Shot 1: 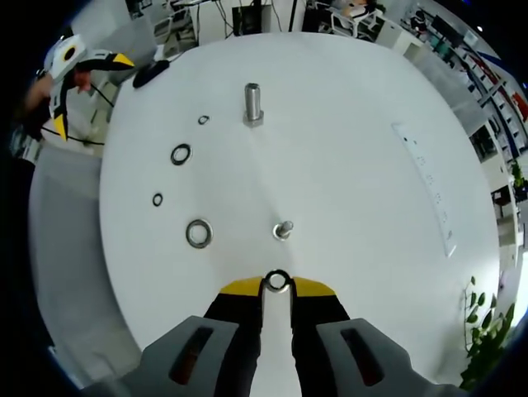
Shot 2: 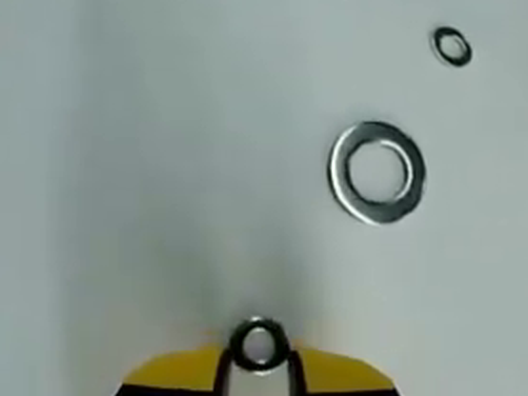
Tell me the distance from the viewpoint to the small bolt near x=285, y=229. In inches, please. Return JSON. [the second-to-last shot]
{"value_in": 7.8}
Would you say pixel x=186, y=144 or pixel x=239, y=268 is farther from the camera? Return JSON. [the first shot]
{"value": "pixel x=186, y=144"}
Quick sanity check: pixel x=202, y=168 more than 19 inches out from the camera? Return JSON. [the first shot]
{"value": false}
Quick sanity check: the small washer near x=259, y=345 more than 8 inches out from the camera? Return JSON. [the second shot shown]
{"value": false}
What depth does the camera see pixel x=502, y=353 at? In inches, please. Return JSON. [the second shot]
{"value_in": 5.0}
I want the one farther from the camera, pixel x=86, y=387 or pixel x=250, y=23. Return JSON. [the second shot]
{"value": "pixel x=250, y=23"}
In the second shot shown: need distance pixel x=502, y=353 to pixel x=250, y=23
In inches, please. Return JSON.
{"value_in": 6.2}
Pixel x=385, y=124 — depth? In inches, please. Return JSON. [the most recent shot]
{"value_in": 5.4}
